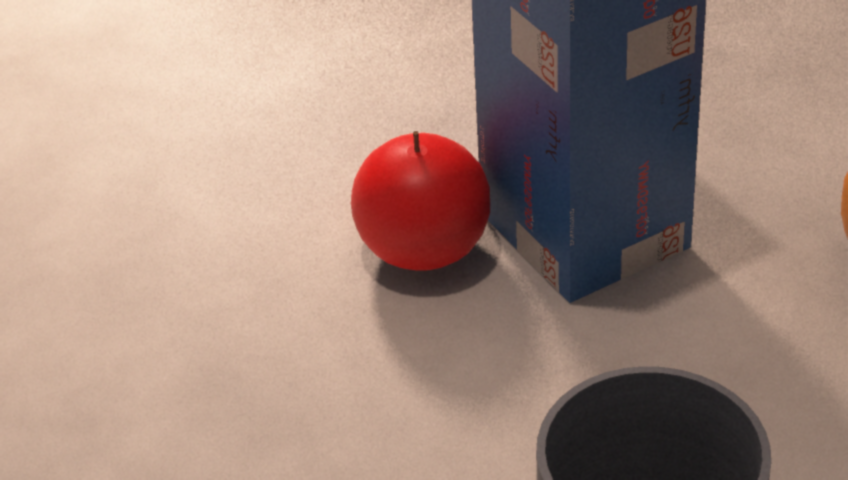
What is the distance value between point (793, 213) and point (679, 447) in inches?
8.10

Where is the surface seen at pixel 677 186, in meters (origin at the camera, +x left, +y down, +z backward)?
(-0.111, -0.023, -0.761)

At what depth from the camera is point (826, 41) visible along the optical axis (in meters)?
0.908

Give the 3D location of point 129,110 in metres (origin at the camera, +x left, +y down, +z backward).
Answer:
(0.152, -0.067, -0.896)

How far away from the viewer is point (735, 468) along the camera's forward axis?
0.621 m

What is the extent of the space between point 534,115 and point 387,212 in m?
0.079

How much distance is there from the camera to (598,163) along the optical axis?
725 millimetres

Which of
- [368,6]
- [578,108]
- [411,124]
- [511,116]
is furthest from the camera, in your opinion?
[368,6]

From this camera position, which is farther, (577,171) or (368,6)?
(368,6)

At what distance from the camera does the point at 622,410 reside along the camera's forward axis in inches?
24.72

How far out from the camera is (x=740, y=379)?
728mm

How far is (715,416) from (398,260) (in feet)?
0.649

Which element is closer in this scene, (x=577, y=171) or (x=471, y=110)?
(x=577, y=171)

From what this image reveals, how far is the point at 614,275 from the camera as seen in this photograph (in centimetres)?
77.3

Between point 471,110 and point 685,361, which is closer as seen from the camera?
point 685,361

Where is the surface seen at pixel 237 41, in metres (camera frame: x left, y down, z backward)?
(0.101, -0.107, -0.938)

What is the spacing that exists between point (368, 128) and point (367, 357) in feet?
0.535

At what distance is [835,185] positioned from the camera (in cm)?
81.9

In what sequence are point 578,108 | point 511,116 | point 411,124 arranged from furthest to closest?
point 411,124, point 511,116, point 578,108

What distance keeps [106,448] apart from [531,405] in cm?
17.7

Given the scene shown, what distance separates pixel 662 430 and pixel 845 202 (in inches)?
6.58

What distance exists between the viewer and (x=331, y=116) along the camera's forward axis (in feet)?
2.895

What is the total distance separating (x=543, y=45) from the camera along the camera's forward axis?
696 mm
